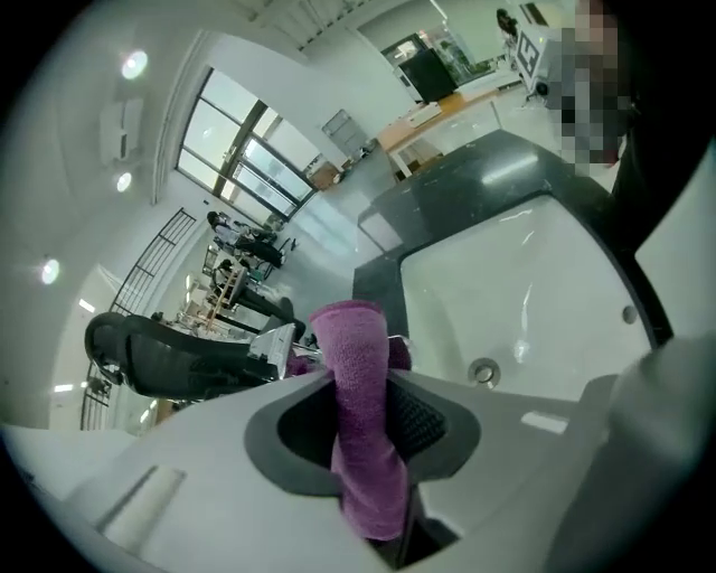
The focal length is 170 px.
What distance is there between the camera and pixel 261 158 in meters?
3.390

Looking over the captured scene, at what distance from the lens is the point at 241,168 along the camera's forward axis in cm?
350.1

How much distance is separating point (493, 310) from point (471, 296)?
5.6cm

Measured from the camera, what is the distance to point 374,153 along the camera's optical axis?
9.626 ft

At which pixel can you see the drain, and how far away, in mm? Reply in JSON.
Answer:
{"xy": [483, 370], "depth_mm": 256}

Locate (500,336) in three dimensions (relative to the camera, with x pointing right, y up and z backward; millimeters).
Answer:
(281, -98, -266)

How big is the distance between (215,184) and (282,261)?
144.37 inches

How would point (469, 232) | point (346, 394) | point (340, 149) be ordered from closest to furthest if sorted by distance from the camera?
point (346, 394), point (469, 232), point (340, 149)

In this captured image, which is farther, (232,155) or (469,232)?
(232,155)

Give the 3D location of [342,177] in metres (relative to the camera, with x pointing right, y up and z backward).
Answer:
(-0.314, 2.416, -3.370)

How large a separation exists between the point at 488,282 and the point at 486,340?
0.379 ft

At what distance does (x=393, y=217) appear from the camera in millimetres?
391

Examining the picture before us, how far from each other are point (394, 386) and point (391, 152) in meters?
1.448

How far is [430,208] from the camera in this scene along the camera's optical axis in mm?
323

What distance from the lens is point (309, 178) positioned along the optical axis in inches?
153.30

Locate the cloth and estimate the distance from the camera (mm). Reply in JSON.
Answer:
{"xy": [360, 424], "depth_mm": 79}

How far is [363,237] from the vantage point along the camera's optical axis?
44.0cm

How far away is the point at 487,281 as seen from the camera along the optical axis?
28.3 centimetres

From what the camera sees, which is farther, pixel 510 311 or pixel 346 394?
pixel 510 311
